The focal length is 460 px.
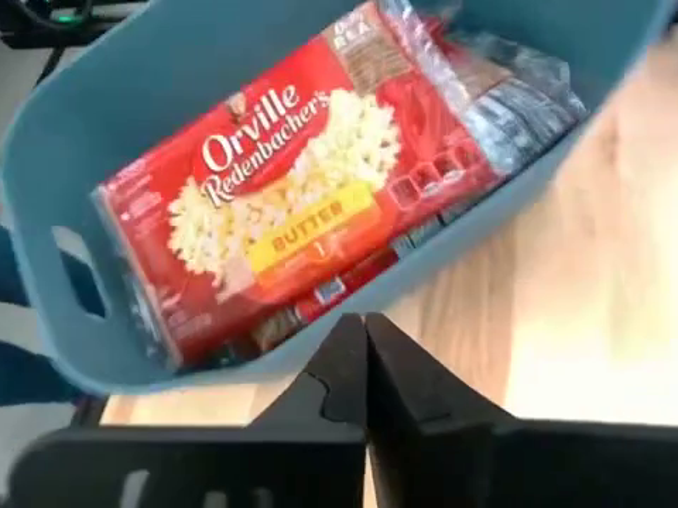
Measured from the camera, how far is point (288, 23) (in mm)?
275

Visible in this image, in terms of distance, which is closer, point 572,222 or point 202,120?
point 202,120

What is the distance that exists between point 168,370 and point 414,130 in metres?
0.153

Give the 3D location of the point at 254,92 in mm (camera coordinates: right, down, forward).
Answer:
(-40, -77, 216)

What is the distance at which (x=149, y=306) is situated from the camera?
203 millimetres

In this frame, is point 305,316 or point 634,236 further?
point 634,236

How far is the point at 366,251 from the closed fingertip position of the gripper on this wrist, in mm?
94

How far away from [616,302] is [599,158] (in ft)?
0.297

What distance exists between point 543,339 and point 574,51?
0.464 ft

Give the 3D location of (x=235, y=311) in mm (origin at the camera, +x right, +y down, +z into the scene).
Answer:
(-46, 25, 199)

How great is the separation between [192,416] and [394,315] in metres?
0.134

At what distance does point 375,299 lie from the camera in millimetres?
220

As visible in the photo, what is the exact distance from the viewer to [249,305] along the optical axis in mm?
199

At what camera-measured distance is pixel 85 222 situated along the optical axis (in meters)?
0.238

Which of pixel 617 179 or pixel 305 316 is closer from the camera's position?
pixel 305 316

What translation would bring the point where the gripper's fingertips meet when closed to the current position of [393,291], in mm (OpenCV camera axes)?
(24, 0, 124)

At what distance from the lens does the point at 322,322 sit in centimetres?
19.6

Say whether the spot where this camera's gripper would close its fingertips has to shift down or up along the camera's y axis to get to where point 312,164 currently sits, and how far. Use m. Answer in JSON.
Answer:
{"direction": "up", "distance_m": 0.059}

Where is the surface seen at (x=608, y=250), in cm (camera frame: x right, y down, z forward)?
(14.5, -0.2, 25.6)

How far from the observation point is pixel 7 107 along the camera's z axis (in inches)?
65.25

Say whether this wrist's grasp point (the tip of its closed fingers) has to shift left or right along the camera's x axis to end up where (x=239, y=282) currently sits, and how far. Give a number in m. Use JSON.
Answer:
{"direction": "left", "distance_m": 0.048}

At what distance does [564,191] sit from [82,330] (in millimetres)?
264

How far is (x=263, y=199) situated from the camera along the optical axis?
206 mm

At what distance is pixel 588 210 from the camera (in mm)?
268
